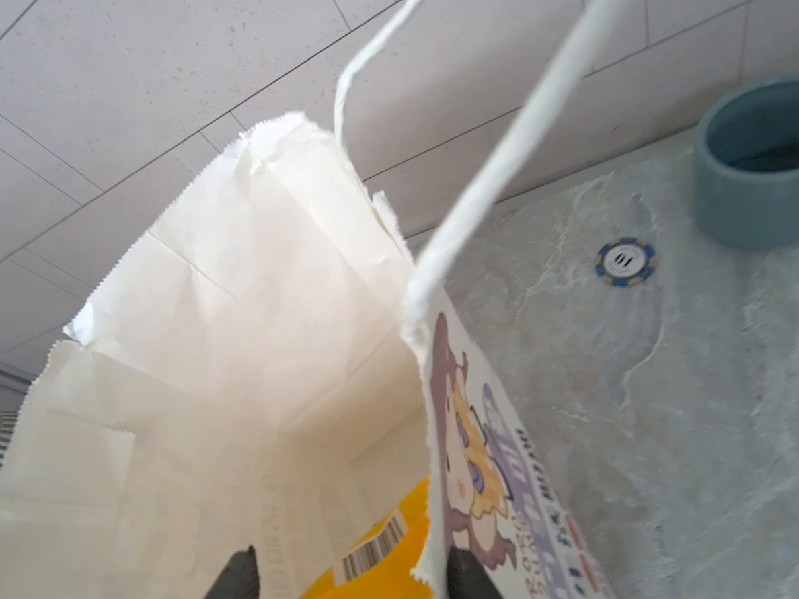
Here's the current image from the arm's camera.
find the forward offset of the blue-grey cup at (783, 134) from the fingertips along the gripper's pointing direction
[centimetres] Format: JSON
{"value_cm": 25.0}

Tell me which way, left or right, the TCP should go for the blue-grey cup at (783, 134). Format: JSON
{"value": "right"}

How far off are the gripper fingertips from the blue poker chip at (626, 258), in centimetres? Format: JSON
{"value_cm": 34.5}

